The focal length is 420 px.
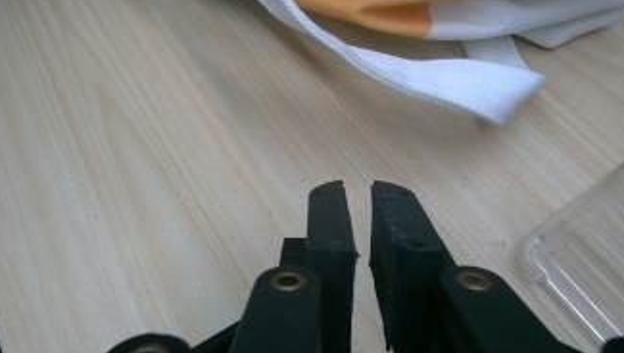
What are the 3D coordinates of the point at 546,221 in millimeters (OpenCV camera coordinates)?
(87, 17, 152)

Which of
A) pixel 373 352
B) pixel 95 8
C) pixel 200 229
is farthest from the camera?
pixel 95 8

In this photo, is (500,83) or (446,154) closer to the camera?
(500,83)

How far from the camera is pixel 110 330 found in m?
0.140

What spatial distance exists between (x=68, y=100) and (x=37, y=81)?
0.020 m

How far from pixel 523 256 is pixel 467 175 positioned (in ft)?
0.118

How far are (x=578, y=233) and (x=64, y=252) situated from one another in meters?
0.189

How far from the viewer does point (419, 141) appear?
170 millimetres

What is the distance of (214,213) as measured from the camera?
0.521ft

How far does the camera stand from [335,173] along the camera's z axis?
0.165 m

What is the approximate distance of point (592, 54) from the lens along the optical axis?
0.188 metres

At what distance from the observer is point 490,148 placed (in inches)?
6.58

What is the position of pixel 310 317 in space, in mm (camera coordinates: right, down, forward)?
(0, 21, 62)

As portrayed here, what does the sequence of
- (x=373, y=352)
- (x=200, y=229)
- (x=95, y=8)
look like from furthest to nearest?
(x=95, y=8) → (x=200, y=229) → (x=373, y=352)

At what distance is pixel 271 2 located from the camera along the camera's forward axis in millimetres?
143

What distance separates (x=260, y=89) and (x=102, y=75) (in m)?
0.073

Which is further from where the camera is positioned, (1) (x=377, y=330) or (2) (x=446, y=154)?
(2) (x=446, y=154)

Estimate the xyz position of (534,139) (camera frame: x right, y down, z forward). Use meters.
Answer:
(0.091, -0.015, 0.169)

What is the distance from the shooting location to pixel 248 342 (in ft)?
0.187

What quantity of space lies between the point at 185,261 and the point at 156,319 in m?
0.021

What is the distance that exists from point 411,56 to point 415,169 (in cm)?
5.6

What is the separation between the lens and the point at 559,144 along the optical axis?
16.7 centimetres
